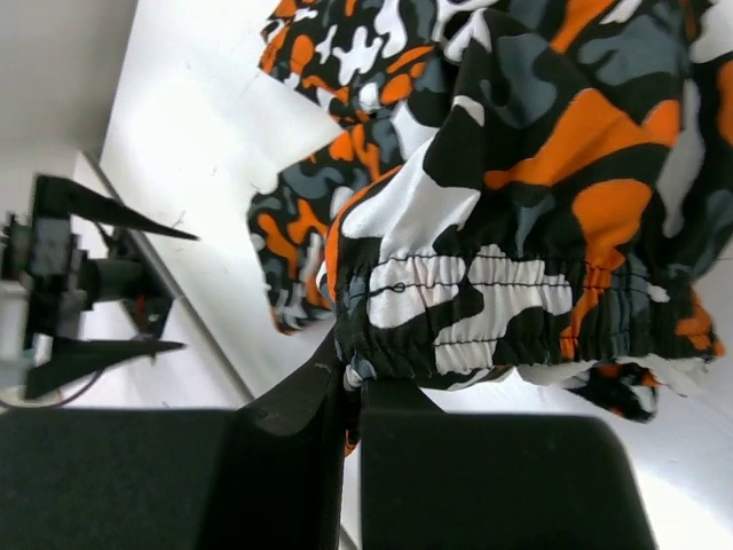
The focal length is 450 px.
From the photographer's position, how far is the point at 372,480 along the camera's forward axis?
3.2 cm

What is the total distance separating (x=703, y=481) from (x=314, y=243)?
0.30 metres

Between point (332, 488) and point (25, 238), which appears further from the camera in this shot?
point (25, 238)

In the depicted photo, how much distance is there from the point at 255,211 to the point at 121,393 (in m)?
0.45

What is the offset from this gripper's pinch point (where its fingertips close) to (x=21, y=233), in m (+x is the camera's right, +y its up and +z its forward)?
(-0.207, 0.047, 0.138)

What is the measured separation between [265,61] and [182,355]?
370 millimetres

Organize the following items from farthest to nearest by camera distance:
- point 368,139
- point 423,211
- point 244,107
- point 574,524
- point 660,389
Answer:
point 244,107 > point 368,139 > point 660,389 > point 423,211 > point 574,524

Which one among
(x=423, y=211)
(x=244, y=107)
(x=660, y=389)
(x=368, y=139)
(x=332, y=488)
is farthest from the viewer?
(x=244, y=107)

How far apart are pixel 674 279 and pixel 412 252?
0.417ft

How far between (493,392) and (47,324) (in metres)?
0.32

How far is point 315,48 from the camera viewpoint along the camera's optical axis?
14.84 inches

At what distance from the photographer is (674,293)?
176mm

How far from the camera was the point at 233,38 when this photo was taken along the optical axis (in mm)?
478

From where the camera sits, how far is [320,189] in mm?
373

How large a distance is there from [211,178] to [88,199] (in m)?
0.22

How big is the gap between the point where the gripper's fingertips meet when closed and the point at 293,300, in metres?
0.27

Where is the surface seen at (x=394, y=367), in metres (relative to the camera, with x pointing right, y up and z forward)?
(0.007, -0.021, 0.104)

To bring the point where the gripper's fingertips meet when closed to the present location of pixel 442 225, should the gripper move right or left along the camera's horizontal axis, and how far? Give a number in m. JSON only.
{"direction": "right", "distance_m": 0.026}

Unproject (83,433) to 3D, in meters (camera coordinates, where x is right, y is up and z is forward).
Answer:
(-0.021, -0.012, 0.035)

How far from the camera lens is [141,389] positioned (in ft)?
2.15

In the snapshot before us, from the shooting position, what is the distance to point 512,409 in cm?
32.2

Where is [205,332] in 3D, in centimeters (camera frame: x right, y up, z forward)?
(-19.3, -6.7, 55.2)

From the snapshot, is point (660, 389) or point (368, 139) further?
point (368, 139)

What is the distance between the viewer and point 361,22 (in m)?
0.35

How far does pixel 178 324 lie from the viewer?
1.921ft

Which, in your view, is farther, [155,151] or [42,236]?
[155,151]

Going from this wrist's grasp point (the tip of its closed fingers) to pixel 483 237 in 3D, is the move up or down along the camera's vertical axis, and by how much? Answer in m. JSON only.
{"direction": "up", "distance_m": 0.030}
